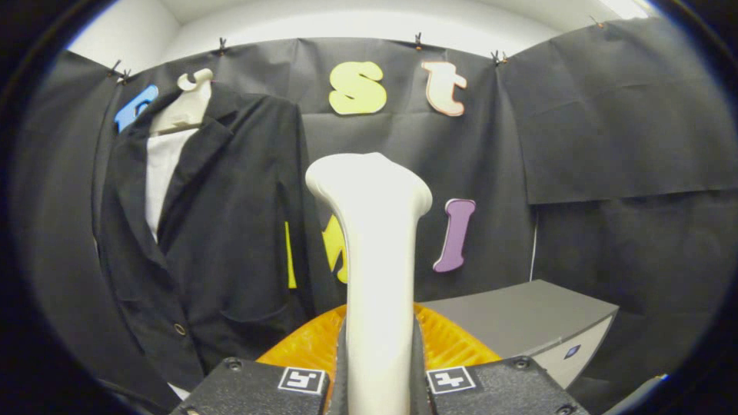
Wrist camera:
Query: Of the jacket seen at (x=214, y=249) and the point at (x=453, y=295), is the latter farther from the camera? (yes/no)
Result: Yes
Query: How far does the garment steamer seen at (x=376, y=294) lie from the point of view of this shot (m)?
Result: 0.112 m
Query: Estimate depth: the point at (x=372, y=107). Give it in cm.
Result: 76.8 cm
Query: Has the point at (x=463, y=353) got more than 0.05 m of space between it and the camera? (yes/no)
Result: Yes
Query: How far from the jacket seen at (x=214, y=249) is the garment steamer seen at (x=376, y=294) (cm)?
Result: 27.9 cm
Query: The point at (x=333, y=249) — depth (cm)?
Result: 72.1 cm
